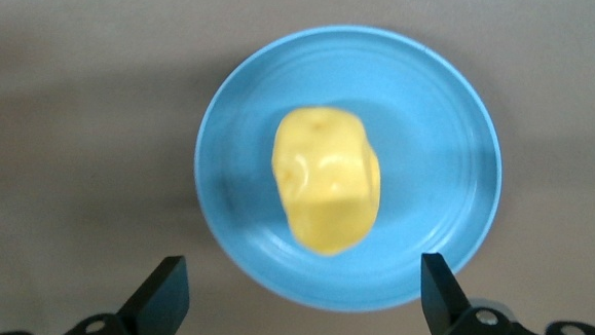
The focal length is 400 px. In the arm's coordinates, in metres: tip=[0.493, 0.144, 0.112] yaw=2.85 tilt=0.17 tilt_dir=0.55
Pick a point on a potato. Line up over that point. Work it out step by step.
Potato: pixel (326, 178)
Spot straight below the gripper: (326, 190)
Offset right in the picture ≈ 0.000 m
Offset up in the picture ≈ 0.007 m
Picture right, in the arm's axes = (cos(yaw), sin(yaw)) = (cos(2.85), sin(2.85)) = (-0.958, 0.287)
Picture up, in the arm's axes = (-sin(yaw), cos(yaw)) = (-0.287, -0.958)
Move = offset right × picture right + offset up × picture up = 0.000 × (-0.958, 0.287) + 0.007 × (-0.287, -0.958) = (-0.002, -0.007) m
Goal = tip + move = (0.493, 0.144) + (-0.002, -0.007) = (0.491, 0.137) m
Length of the move = √((-0.002)² + (-0.007)²) = 0.007 m
Already lined up (within 0.02 m)? 0.007 < 0.02, so yes
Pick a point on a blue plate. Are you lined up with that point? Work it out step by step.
Blue plate: pixel (442, 140)
Spot straight below the gripper: (326, 190)
Offset right in the picture ≈ 0.073 m
Offset up in the picture ≈ 0.020 m
Picture right, in the arm's axes = (cos(yaw), sin(yaw)) = (cos(2.85), sin(2.85)) = (-0.958, 0.287)
Picture up, in the arm's axes = (-sin(yaw), cos(yaw)) = (-0.287, -0.958)
Move = offset right × picture right + offset up × picture up = 0.073 × (-0.958, 0.287) + 0.020 × (-0.287, -0.958) = (-0.076, 0.002) m
Goal = tip + move = (0.493, 0.144) + (-0.076, 0.002) = (0.417, 0.146) m
Length of the move = √((-0.076)² + 0.002²) = 0.076 m
Lined up (within 0.02 m)? 0.076 ≥ 0.02, so no
